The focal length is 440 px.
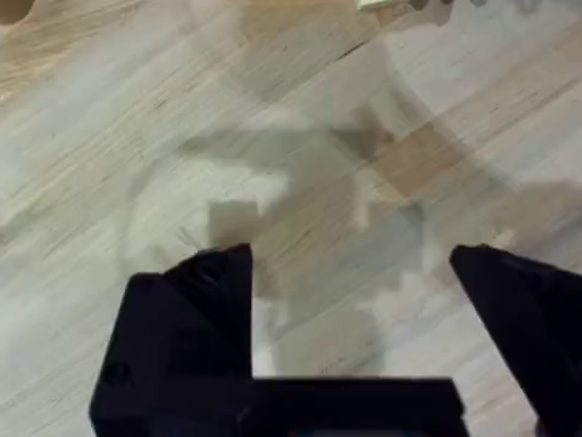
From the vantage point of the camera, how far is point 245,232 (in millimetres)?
400

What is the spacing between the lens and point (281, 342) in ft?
1.33

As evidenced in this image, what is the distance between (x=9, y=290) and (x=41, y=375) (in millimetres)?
85

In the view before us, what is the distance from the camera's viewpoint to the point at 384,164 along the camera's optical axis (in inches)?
15.98

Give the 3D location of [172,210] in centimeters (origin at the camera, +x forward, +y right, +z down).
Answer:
(39.4, -10.8, -0.7)

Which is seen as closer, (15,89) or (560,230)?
(15,89)

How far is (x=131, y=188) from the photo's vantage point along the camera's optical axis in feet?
1.28

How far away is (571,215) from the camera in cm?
42.0

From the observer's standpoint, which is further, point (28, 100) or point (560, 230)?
point (560, 230)

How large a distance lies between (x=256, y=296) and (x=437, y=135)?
21.7 centimetres

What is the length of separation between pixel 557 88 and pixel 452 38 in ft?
0.34

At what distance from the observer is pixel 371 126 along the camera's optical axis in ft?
1.32

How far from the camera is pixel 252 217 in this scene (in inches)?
15.74

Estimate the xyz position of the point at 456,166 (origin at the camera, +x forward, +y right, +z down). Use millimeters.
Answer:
(410, 147, -46)

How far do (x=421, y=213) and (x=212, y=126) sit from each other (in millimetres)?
203

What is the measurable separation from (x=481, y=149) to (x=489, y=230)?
0.07m

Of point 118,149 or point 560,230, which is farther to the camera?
point 560,230

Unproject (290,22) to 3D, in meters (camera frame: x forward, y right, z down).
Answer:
(0.394, -0.001, -0.173)

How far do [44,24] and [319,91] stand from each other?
0.831 feet

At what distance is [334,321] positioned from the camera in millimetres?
410

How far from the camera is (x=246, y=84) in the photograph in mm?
394
